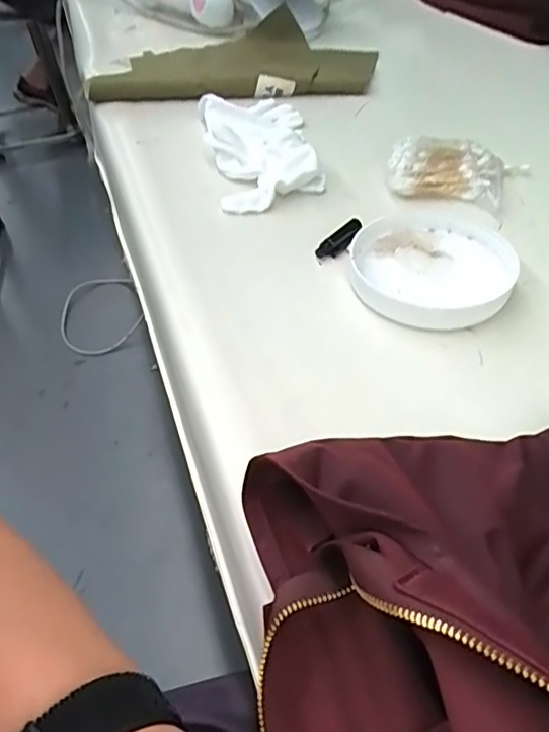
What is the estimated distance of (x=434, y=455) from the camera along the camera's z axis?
0.885 feet

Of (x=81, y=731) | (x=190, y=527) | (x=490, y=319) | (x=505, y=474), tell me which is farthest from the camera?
(x=190, y=527)

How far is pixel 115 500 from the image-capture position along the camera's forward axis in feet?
3.916

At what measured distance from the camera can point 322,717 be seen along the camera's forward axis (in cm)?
21.5

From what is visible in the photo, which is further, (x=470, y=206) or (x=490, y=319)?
(x=470, y=206)

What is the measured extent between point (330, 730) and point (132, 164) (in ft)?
1.749

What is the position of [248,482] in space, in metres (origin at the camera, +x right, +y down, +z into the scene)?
(-0.011, 0.050, 0.252)

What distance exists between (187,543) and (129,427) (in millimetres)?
321

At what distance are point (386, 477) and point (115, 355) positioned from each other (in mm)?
1279

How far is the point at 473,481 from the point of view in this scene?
0.842 ft

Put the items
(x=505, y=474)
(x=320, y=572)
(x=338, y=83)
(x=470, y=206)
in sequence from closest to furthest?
(x=320, y=572)
(x=505, y=474)
(x=470, y=206)
(x=338, y=83)

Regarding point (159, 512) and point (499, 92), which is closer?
point (499, 92)

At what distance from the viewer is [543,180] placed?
51.4 centimetres

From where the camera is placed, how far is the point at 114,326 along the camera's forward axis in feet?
4.775

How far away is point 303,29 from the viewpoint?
0.726 m

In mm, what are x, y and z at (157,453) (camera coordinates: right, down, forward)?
(-238, 178, 1196)

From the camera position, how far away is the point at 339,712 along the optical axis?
0.711 feet

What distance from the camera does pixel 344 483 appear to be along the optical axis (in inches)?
8.99

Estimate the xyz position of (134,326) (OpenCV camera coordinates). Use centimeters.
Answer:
(-34.6, -9.6, 144.9)

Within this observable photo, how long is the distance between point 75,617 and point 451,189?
1.382 ft

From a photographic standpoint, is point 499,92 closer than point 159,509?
Yes

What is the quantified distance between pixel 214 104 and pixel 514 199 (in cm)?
29.3

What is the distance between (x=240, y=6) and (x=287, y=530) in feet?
2.654
